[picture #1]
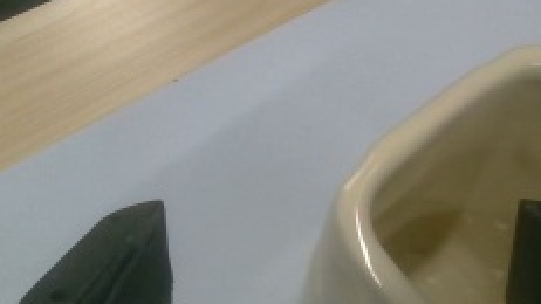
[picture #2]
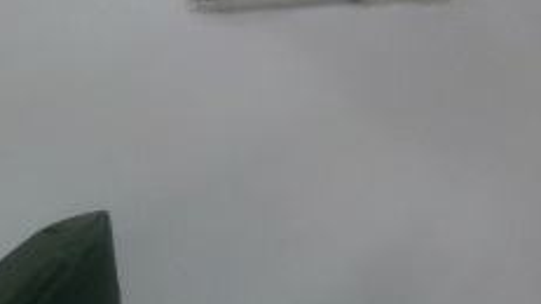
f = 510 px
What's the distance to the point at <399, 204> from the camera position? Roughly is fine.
approximately 183 millimeters
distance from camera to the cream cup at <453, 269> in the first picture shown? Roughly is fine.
approximately 204 millimeters
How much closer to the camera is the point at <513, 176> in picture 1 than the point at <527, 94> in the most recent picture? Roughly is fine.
71 millimeters
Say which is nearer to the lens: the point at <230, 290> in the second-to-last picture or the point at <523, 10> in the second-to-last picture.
the point at <230, 290> in the second-to-last picture
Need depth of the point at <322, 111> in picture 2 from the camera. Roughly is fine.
approximately 217 millimeters
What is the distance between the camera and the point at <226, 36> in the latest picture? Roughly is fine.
approximately 254 millimeters
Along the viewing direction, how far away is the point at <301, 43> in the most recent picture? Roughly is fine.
approximately 250 millimeters
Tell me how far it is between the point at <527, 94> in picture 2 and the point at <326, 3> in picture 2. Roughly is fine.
approximately 111 millimeters
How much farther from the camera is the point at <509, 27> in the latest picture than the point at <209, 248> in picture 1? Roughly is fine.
54 millimeters
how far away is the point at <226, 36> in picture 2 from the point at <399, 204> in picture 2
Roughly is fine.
approximately 123 millimeters
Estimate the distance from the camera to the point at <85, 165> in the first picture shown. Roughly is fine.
approximately 221 millimeters
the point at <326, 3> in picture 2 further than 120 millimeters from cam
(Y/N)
Y
